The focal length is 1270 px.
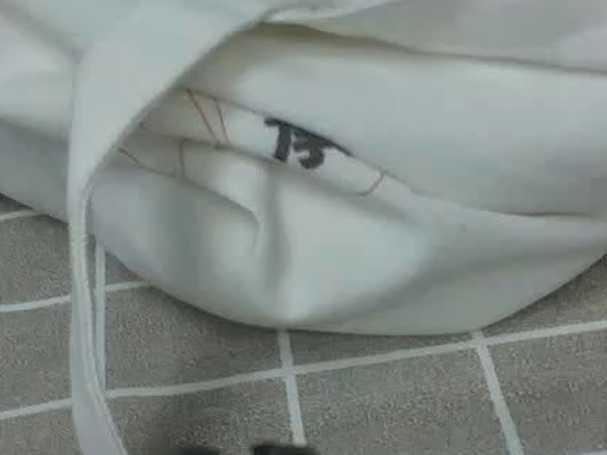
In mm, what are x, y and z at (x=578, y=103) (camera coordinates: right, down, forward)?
(60, -27, 284)

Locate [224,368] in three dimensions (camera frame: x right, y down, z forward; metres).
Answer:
(-0.020, 0.035, 0.317)

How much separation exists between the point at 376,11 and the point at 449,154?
3.6cm

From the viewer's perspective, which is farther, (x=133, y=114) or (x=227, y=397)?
(x=227, y=397)

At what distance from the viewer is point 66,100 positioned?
0.289 metres

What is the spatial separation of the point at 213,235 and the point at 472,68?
6.9cm

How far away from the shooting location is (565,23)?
0.281 m

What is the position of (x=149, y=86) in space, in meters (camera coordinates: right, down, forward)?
(-0.032, -0.029, 0.261)

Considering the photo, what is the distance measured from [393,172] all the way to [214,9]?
0.177ft

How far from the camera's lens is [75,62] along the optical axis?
11.41 inches

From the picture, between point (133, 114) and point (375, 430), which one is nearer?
point (133, 114)

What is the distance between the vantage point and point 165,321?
1.082 feet

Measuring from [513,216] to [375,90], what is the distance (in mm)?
46

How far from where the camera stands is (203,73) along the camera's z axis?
0.277 m

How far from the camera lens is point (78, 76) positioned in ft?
0.886

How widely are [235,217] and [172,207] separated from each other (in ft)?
0.053

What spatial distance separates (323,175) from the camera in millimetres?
282

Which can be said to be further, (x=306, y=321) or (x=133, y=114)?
(x=306, y=321)

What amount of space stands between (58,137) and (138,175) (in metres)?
0.021

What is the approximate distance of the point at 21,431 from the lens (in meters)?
0.310

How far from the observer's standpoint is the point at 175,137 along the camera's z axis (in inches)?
11.26
